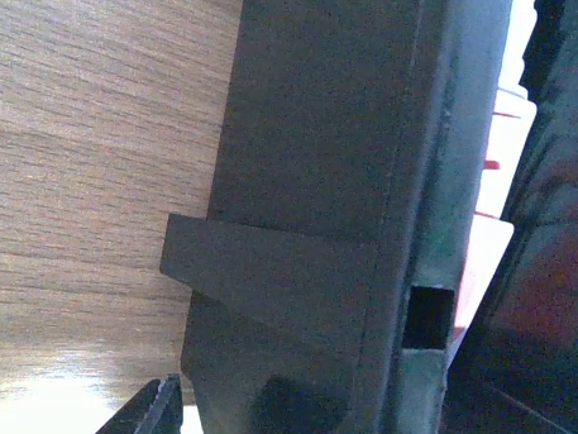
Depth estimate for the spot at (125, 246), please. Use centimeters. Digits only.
11.4
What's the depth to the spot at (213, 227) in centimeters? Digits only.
9.6
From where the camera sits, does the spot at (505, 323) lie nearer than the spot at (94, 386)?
Nope.
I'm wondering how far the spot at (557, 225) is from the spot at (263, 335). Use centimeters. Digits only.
11.8
